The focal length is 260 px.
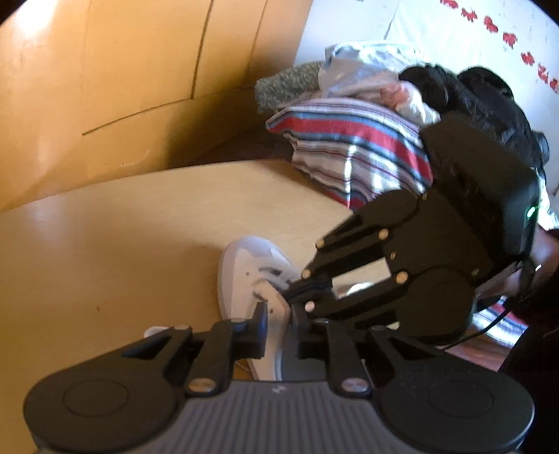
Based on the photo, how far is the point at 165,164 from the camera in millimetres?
733

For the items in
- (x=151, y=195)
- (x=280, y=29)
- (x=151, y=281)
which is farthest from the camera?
(x=280, y=29)

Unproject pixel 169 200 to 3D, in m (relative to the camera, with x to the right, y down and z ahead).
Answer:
(-0.184, -0.077, 0.405)

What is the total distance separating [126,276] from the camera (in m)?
0.276

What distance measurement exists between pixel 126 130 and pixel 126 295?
1.501ft

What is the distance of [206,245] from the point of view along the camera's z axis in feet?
1.155

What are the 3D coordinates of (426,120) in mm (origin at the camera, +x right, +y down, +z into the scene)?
(300, -260, 430)

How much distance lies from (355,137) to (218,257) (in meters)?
0.343

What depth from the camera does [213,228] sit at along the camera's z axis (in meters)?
0.383

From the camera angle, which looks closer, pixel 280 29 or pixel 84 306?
pixel 84 306

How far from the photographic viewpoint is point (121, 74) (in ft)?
1.283

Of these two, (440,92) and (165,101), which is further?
(165,101)

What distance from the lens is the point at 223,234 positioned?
0.381 m

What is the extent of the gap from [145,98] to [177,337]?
0.655 m

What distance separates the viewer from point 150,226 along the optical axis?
0.350 meters

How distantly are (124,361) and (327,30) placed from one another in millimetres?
2019

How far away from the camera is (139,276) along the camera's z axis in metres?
0.282

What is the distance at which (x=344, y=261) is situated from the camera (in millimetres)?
178

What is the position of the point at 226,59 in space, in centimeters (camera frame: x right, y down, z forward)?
(-19.2, -67.7, 75.2)

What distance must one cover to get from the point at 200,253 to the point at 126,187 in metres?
0.212

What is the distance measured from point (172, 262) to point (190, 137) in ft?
2.134

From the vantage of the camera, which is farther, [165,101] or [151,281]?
[165,101]

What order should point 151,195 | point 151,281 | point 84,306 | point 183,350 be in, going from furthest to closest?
point 151,195, point 151,281, point 84,306, point 183,350
